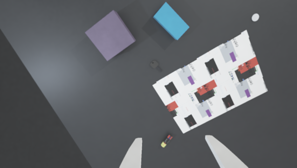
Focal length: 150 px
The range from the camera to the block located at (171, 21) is 362 mm.
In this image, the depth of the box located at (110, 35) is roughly 350 mm.
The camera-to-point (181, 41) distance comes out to 407 mm.
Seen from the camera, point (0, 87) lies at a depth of 1176 mm.
